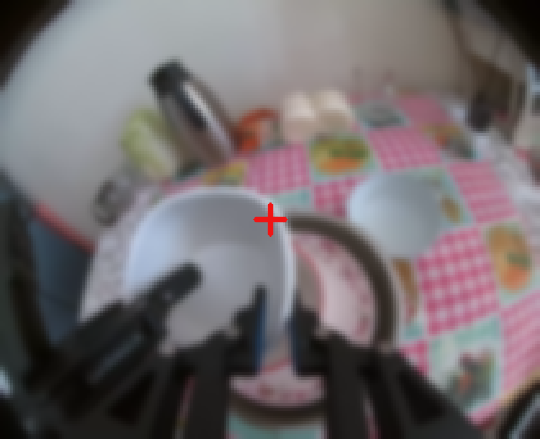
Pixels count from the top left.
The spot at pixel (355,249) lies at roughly 19 cm from the camera.
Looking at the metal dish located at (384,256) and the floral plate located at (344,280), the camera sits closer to the metal dish.
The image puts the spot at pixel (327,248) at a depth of 21 cm.
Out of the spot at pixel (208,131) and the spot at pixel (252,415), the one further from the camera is the spot at pixel (208,131).
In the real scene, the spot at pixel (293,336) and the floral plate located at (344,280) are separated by 13 cm, point to point.
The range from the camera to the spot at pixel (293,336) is 8 cm.
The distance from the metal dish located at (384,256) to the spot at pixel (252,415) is 19 cm.
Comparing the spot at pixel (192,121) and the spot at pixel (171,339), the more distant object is the spot at pixel (192,121).
